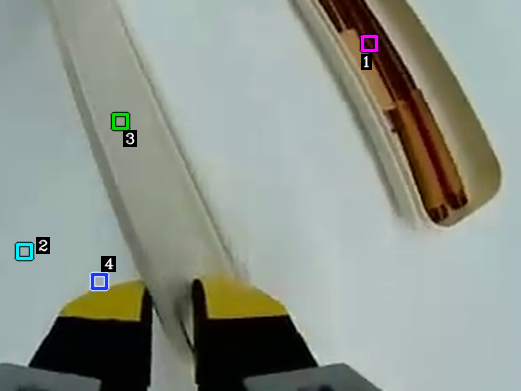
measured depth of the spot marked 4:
153 millimetres
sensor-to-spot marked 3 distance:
149 millimetres
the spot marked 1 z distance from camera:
170 millimetres
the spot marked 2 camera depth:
152 millimetres
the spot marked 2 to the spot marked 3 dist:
82 millimetres
